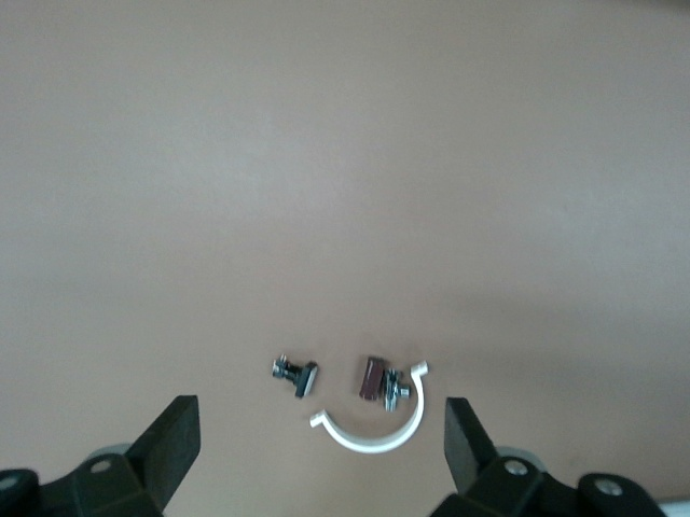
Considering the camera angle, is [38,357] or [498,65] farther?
[38,357]

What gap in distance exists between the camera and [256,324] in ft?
2.118

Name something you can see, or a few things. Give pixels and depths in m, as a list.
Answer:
- white C-shaped clip (372, 445): 0.641 m

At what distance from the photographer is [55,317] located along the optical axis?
0.669 m

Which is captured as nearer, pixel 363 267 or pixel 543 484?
pixel 543 484

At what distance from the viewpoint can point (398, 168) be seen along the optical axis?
0.609 meters

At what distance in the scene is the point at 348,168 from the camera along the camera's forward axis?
614 mm

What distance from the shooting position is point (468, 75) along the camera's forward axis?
58.9 centimetres

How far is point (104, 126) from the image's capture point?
635 mm

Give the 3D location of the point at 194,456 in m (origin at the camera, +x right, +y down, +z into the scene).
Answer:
(-0.055, 0.070, 0.150)

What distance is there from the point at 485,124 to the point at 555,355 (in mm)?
355

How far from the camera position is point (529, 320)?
614 mm

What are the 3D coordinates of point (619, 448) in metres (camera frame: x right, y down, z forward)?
(0.407, 0.279, 0.622)

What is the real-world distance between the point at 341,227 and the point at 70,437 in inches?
22.37

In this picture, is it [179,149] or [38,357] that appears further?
[38,357]

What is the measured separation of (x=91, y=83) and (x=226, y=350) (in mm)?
458

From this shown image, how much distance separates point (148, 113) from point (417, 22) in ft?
1.377

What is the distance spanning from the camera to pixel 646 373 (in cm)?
60.9
